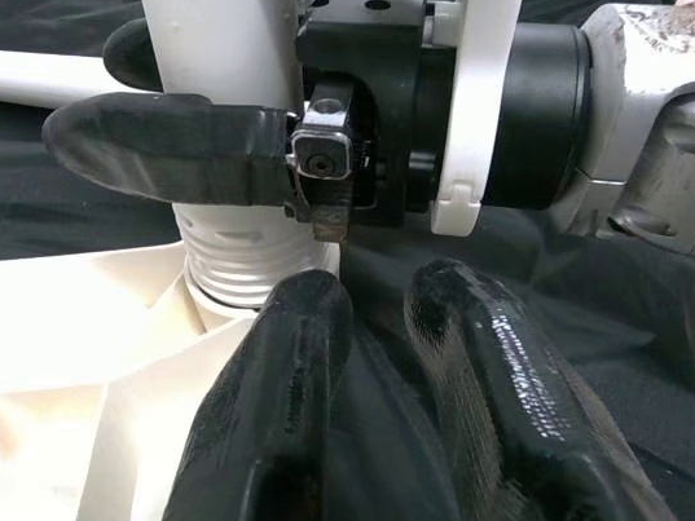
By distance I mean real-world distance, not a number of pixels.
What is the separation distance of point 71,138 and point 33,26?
0.368 meters

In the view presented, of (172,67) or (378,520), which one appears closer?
(172,67)

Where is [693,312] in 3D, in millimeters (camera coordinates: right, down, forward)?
(143, 21, 223)

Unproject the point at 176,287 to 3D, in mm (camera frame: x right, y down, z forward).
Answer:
(-64, 10, 197)

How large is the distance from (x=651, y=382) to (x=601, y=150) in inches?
5.19

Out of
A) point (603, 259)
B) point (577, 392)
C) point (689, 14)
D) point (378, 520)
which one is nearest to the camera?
point (577, 392)

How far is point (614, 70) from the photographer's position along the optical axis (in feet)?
0.354

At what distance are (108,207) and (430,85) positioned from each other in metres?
0.204

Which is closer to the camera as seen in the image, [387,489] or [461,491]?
[461,491]

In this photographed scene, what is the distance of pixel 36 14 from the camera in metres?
0.412

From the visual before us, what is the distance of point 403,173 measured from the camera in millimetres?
123

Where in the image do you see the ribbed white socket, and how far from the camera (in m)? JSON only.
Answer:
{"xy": [238, 266], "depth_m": 0.171}

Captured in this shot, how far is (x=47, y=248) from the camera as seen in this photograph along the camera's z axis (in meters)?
0.249

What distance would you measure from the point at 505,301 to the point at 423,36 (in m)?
0.068

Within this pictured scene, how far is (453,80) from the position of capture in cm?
11.0

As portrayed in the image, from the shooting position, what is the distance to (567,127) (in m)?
0.117

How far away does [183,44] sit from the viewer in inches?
4.75

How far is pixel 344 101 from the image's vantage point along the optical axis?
11.1 cm
